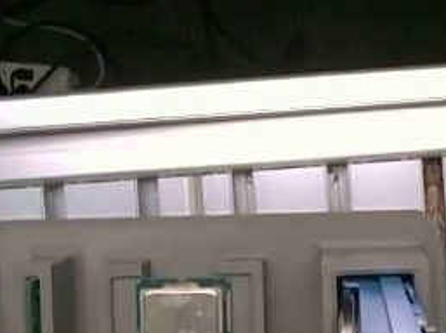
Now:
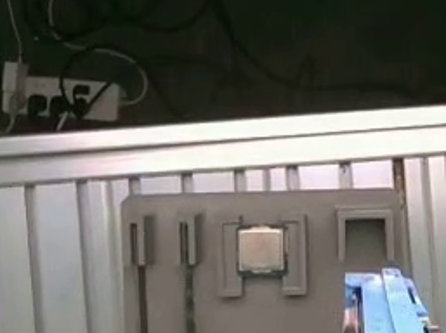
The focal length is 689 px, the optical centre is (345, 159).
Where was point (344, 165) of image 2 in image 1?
[336, 168]
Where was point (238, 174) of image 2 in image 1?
[146, 184]
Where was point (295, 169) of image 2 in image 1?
[249, 175]
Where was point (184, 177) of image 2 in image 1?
[50, 190]
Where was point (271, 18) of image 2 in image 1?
out of view
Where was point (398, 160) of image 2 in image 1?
[432, 160]
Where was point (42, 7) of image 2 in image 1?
out of view
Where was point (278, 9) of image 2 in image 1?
out of view
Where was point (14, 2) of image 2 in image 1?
out of view
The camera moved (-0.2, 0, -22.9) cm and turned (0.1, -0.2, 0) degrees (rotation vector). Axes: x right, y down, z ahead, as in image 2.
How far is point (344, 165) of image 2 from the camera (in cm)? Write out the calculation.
Match in image 1: (336, 168)
Lens distortion: small
Corrected for the turn = (336, 168) rotated by (-0.1, 0.2, 0) degrees = (338, 169)
Shift in x = 338 − 344 = -6 px, too small to triangulate
Estimated depth ≈ 51.8 cm
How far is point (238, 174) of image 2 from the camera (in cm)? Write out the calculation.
Match in image 1: (146, 184)
Lens distortion: small
Corrected for the turn = (146, 184) rotated by (-0.1, 0.2, 0) degrees = (149, 185)
Shift in x = 149 − 238 = -89 px
Pixels from centre = 149 − 345 = -196 px
Depth = (focal length × move right − pixels from centre × move ahead) / shift = (689 × (-0.2) − (-196) × (-22.9)) / (-89) = (-137.8 − 4488.4) / (-89) = -4626.2 / (-89) = 52.0 cm
